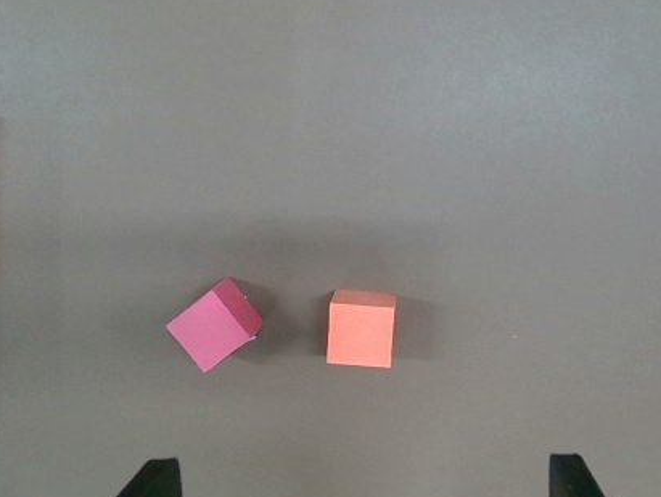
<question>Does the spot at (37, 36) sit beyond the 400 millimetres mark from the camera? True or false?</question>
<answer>true</answer>
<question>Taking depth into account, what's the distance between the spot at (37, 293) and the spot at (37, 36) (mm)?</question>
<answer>260 millimetres</answer>
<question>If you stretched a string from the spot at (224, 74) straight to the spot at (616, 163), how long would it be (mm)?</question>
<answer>398 millimetres</answer>
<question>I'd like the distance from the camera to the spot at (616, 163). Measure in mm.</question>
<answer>589 millimetres</answer>
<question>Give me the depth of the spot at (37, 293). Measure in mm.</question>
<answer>688 millimetres</answer>
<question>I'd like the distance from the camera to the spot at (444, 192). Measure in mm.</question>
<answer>617 millimetres</answer>
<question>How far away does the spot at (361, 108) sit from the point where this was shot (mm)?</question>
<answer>613 millimetres</answer>
